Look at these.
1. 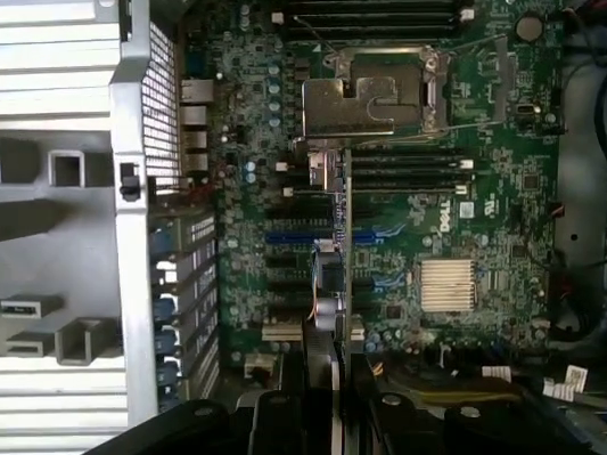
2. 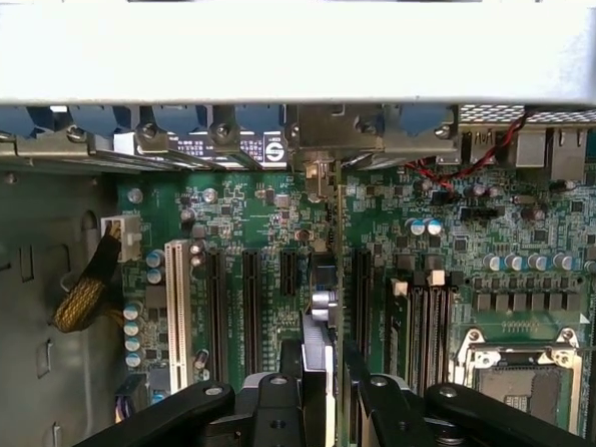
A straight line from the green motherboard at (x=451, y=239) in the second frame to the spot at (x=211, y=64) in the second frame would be 19.2 centimeters long.
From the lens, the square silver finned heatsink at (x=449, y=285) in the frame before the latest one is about 37.7 centimeters away.
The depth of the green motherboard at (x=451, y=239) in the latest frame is 22.5 centimeters.
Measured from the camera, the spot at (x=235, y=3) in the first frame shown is 36.1 centimeters away.
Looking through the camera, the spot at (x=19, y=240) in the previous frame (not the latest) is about 39.4 centimeters away.
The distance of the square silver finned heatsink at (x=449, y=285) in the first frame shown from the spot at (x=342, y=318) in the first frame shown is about 25.8 centimeters.
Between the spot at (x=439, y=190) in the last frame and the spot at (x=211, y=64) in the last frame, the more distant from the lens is the spot at (x=439, y=190) in the last frame.
